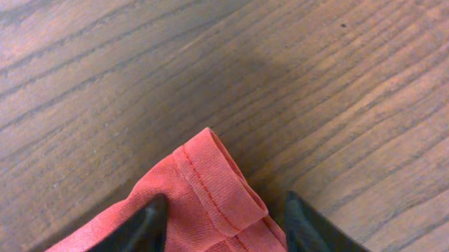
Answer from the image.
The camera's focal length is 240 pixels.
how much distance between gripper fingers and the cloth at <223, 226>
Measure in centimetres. Roughly 1.0 cm
